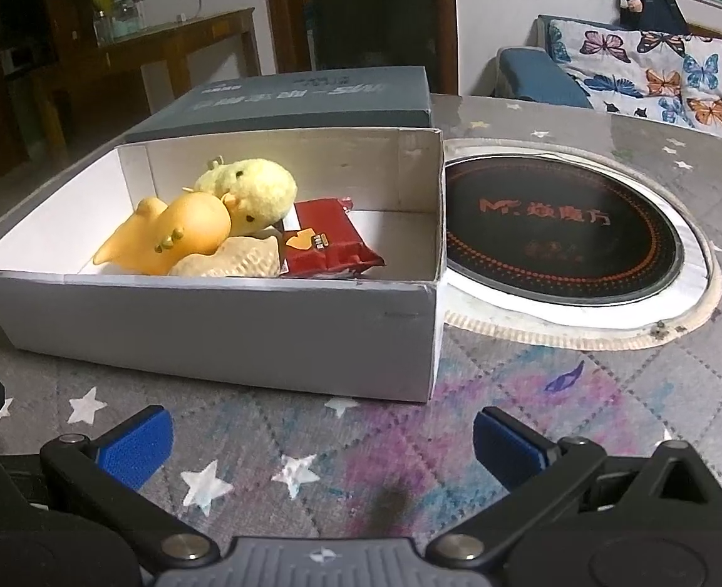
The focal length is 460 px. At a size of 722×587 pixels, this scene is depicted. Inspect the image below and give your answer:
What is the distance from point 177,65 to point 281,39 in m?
0.787

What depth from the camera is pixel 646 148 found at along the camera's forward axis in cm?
45.9

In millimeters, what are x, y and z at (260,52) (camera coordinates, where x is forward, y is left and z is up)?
(2022, 472, 1182)

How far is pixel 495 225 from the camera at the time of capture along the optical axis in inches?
13.28

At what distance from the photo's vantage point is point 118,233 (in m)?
0.275

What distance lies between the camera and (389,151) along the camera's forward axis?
32.0cm

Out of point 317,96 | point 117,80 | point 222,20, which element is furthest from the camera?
point 117,80

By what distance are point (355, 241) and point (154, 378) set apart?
0.451ft

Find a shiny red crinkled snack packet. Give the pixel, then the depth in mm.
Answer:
[328, 246], 268 mm

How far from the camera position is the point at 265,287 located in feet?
0.578

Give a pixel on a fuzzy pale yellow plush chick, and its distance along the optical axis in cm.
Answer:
(253, 190), 27.4 cm

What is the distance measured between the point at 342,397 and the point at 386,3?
386.7 cm

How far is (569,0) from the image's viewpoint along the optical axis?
1.599 m

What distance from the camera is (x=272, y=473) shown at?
18.4 centimetres

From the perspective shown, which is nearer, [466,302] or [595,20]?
[466,302]

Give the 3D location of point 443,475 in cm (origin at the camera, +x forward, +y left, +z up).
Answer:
(17.9, -3.5, -7.4)

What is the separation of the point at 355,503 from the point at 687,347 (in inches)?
8.01

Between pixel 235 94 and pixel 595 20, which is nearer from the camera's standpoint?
pixel 235 94

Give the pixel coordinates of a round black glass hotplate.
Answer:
(560, 234)

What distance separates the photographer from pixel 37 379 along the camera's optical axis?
22.8 cm
